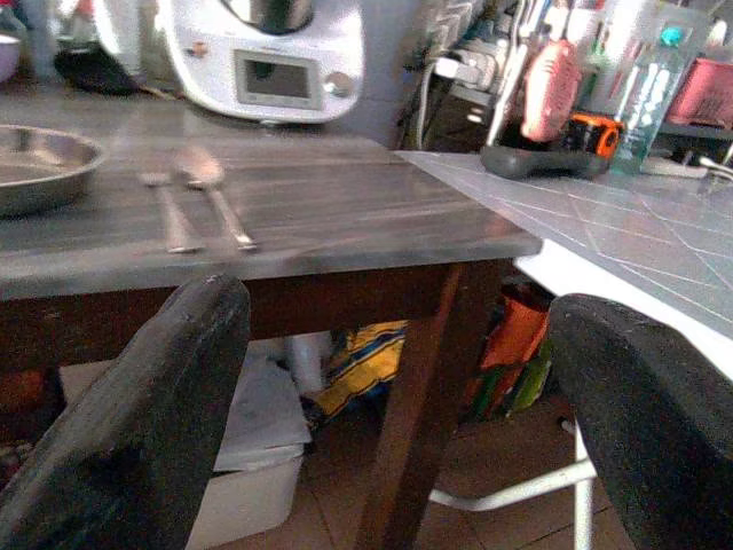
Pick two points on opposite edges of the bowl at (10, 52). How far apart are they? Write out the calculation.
Actual size: about 4.9 cm
Edges: (10, 37), (10, 77)
Size in the image = 77 - 37 = 40 px
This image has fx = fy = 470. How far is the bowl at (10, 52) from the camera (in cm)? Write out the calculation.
Depth = focal length * actual size / size in the image = 470 * 4.9 / 40 = 57.6 cm
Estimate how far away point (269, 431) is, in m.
0.766
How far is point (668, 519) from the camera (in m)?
0.066
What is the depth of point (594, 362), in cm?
8.5
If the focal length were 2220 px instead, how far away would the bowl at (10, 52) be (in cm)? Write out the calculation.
Depth = focal length * actual size / size in the image = 2220 * 4.9 / 40 = 271.9 cm
